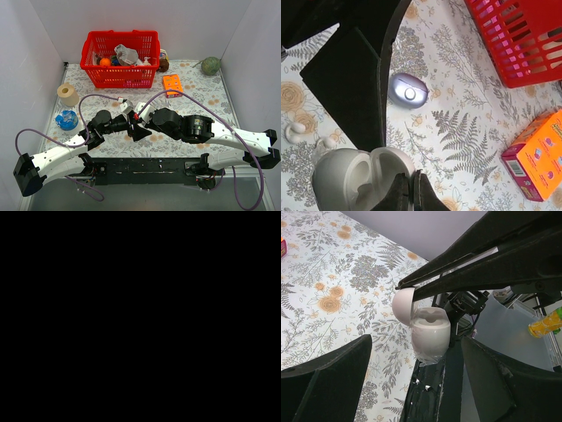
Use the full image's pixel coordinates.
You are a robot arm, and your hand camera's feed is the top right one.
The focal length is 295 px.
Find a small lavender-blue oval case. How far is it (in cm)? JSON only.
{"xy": [409, 91], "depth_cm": 43.0}
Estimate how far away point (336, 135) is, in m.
0.407
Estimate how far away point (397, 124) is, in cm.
44.9
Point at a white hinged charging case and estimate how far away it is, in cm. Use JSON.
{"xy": [351, 183], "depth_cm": 13.2}
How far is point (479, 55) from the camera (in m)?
0.531
